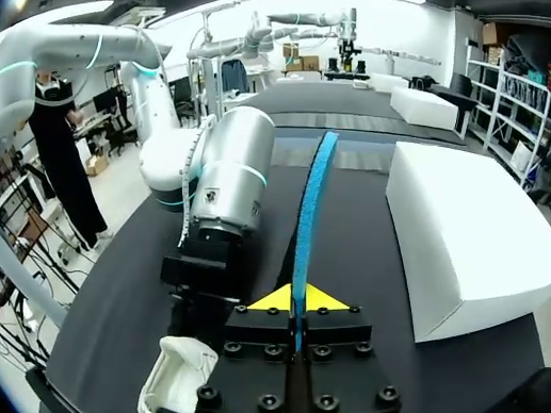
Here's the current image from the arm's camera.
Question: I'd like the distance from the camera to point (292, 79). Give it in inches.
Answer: Around 129.5 in.

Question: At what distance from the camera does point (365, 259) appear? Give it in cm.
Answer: That's 37.3 cm.

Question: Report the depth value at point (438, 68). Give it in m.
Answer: Somewhere near 2.801 m.

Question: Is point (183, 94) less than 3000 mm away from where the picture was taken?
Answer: yes

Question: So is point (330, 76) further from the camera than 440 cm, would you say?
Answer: no

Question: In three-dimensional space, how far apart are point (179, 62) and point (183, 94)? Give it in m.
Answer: My estimate is 3.488 m.

